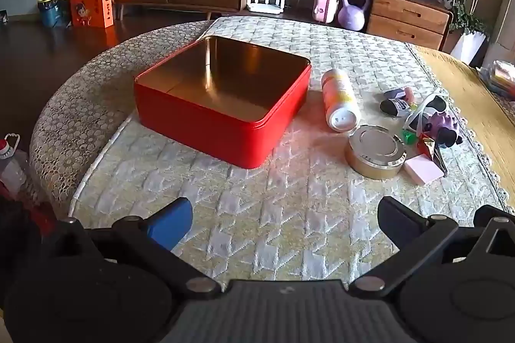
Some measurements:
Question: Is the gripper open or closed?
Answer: It is open.

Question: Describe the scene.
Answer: A table covered with patterned cloths holds an open red box with a gold interior, a colourful can, a round tin and a cluster of small items. Dark gripper parts with blue inner pads reach in from the bottom of the view. Wooden furniture and a potted plant are in the background.

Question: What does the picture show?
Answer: A black gripper in front of a cloth-covered table with a red box, a can, a round tin and some small colourful items.

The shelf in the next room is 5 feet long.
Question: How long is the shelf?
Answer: 5 feet

Question: how wide would u say the round gold tin @ x=376, y=152 is
Use centimetres. Tell me briefly.
Answer: Approximately 7.4 centimeters.

